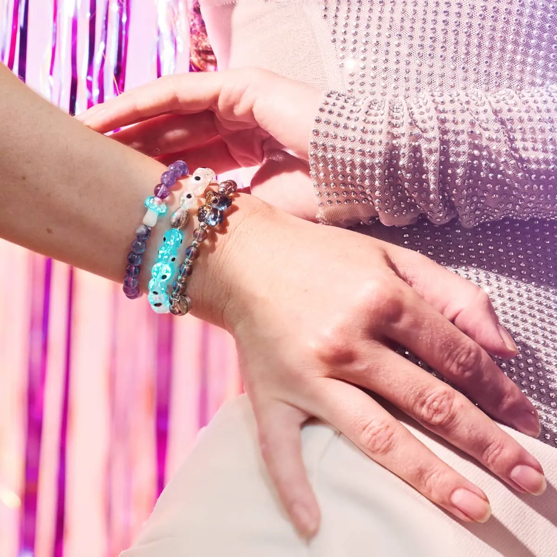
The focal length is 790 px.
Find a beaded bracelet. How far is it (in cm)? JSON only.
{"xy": [175, 240], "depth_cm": 33.5}
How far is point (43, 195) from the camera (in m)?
0.325
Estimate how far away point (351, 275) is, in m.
0.320
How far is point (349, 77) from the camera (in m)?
0.367
